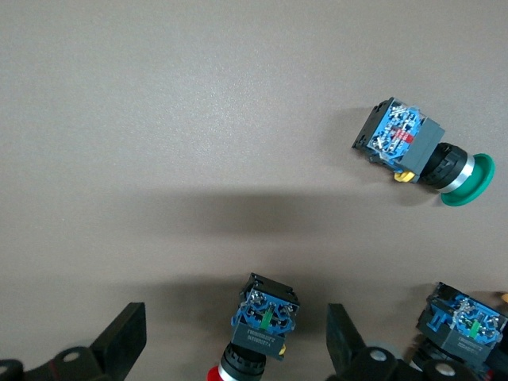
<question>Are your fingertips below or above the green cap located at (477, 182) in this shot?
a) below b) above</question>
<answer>a</answer>
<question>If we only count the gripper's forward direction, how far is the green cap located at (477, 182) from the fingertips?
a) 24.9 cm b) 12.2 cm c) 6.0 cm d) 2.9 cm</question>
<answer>d</answer>
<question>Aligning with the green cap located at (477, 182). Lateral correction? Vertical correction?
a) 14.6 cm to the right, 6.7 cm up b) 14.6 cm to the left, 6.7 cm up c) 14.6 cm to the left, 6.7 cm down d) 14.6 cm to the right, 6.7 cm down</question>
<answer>a</answer>
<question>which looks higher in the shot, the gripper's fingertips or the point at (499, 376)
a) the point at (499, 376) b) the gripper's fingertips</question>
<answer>b</answer>
